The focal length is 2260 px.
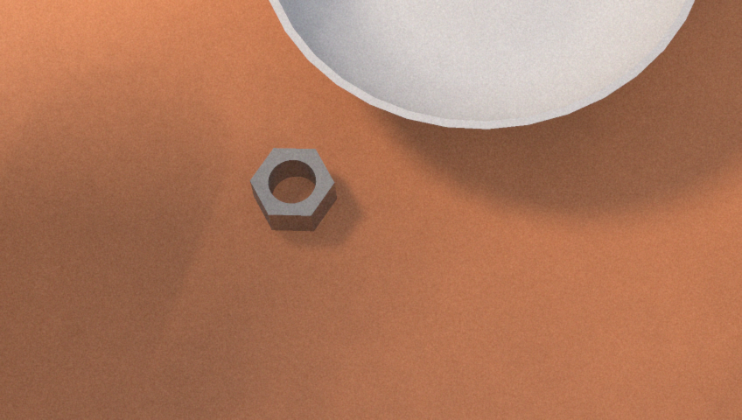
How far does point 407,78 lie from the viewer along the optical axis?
80.4 centimetres

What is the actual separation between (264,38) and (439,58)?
0.214 feet

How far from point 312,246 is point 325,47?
0.070 m

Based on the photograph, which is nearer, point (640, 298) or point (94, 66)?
point (640, 298)

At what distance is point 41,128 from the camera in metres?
0.815

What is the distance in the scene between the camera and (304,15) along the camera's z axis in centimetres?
80.0

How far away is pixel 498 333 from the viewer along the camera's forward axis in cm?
77.3

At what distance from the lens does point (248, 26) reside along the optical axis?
0.828 meters

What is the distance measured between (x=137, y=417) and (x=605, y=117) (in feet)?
0.644

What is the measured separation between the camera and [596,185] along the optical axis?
79.4 cm

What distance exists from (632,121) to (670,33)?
0.043 metres

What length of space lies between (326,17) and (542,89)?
82mm

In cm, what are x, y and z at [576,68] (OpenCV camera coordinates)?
(7.3, -5.0, 80.1)

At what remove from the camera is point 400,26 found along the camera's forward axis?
0.820m

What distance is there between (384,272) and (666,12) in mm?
134

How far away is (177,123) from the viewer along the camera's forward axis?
2.667 feet

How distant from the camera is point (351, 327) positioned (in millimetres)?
777

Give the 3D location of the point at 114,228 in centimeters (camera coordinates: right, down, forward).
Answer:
(-9.1, 0.7, 79.7)

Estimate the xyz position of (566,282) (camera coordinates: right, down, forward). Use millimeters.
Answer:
(67, 25, 779)
